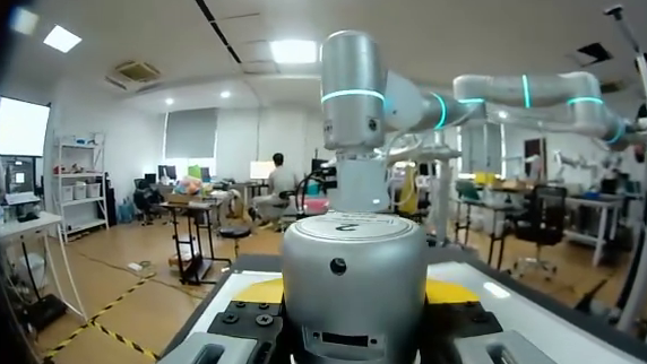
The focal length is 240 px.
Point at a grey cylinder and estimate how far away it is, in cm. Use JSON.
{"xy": [352, 70], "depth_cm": 32.3}
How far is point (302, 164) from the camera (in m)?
4.850
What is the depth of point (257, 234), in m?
3.432
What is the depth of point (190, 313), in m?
1.218
